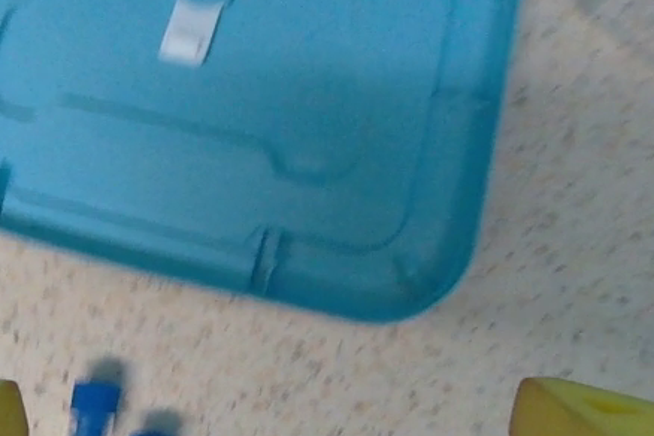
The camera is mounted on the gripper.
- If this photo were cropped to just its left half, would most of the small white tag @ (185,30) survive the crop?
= yes
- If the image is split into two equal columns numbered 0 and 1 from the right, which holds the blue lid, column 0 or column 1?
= column 1
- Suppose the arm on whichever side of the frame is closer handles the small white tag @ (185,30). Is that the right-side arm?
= no
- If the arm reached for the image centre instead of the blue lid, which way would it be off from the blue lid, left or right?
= right
